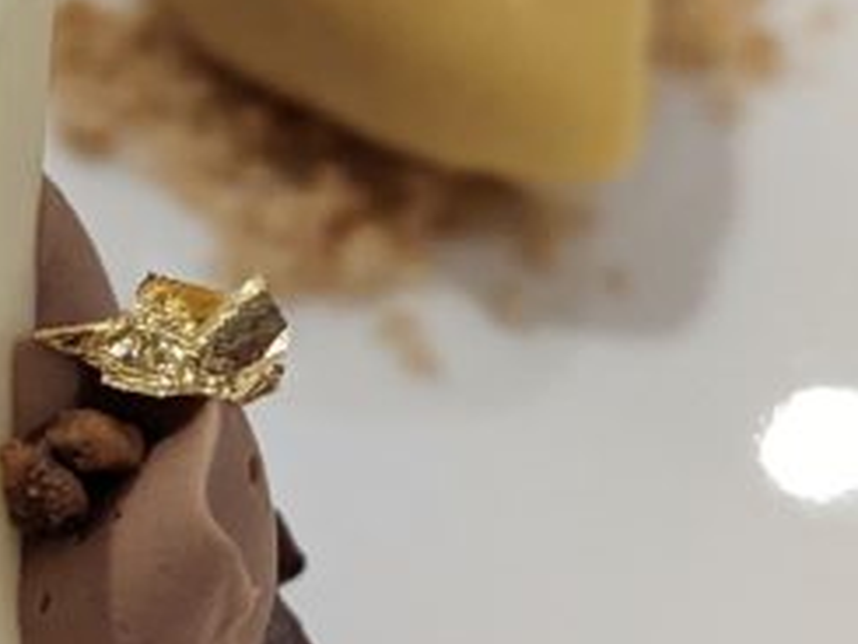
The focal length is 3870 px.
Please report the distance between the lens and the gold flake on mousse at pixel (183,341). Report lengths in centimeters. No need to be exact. around 19 cm
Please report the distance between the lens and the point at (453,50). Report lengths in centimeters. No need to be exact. around 25 cm
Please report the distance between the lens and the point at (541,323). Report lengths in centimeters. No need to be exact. around 25 cm
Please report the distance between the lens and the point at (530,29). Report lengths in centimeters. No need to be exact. around 25 cm
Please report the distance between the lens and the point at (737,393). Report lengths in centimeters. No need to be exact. around 25 cm
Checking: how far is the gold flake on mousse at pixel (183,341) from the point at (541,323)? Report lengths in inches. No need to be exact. around 3 in
